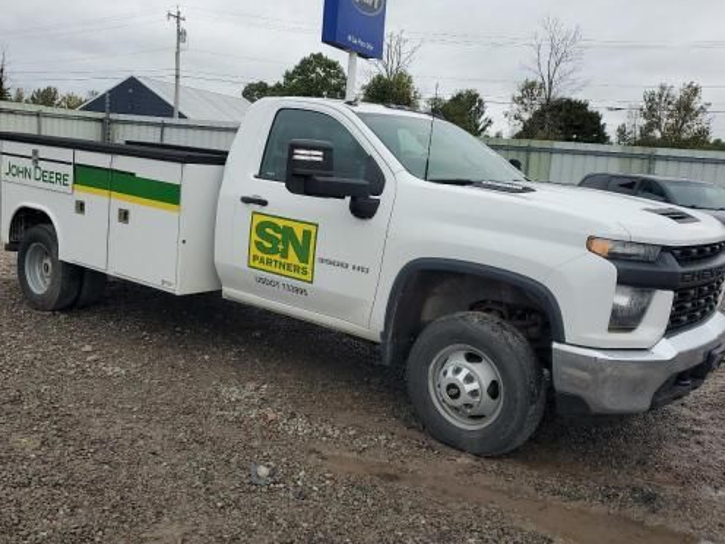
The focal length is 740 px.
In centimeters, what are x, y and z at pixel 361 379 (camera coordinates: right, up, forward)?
(-1, -80, 558)

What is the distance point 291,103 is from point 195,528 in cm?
308

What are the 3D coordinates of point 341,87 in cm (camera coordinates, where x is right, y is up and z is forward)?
(-138, 1203, 4789)

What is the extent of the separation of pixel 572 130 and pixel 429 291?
137 ft

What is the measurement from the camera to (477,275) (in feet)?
13.7

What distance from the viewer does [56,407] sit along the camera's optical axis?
462cm

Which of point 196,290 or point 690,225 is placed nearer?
point 690,225

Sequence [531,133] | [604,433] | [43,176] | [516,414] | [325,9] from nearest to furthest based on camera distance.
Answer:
[516,414]
[604,433]
[43,176]
[325,9]
[531,133]

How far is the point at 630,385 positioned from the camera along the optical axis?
151 inches

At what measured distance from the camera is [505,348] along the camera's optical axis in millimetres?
4049

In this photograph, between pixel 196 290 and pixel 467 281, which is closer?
pixel 467 281

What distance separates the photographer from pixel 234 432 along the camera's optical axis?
4.44 m

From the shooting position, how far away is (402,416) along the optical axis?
4.90 meters

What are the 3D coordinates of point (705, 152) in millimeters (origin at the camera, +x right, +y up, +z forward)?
(8870, 3088, 19252)

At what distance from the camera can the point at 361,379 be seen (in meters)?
5.58

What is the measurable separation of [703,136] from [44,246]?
40.2 meters

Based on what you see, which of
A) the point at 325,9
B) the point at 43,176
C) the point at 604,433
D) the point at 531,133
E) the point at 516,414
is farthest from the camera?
the point at 531,133

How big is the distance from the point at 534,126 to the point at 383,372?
35.5 m

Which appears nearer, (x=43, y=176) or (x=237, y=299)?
(x=237, y=299)

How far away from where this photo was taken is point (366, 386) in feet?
17.8

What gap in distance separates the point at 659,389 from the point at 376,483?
157 cm

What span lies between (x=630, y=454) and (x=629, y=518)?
86cm

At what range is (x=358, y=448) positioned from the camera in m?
4.37
